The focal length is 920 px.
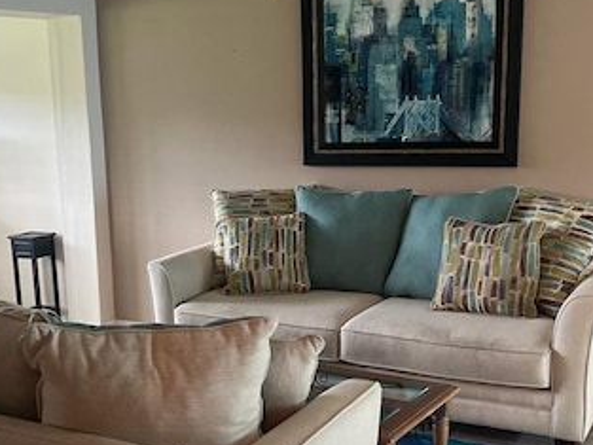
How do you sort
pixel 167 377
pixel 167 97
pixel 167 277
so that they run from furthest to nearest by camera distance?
1. pixel 167 97
2. pixel 167 277
3. pixel 167 377

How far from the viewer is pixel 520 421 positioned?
3.64m

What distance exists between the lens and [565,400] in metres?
3.54

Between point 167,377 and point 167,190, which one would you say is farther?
point 167,190

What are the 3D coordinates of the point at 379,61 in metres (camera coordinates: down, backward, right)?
(-0.77, -4.61, 0.39)

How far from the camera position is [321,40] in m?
4.74

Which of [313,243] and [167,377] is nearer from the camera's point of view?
[167,377]

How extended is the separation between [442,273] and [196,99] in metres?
1.85

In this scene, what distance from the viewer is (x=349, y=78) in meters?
4.70

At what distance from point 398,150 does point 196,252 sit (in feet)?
3.65

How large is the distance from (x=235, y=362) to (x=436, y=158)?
9.17 feet

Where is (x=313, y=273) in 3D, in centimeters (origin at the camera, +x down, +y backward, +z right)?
(25, -454, 8)

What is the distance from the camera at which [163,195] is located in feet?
17.4

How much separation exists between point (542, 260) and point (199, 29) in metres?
2.25

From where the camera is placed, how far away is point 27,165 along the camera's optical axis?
571 cm

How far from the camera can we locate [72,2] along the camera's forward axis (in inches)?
202

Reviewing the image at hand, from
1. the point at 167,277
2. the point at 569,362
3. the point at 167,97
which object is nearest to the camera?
the point at 569,362

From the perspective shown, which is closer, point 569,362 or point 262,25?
point 569,362

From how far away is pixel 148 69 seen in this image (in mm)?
5239

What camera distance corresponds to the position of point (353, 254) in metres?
4.47

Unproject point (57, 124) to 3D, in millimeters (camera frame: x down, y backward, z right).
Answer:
(-589, -5421, -1420)

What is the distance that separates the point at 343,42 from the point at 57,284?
92.7 inches

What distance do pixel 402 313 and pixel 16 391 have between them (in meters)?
2.18
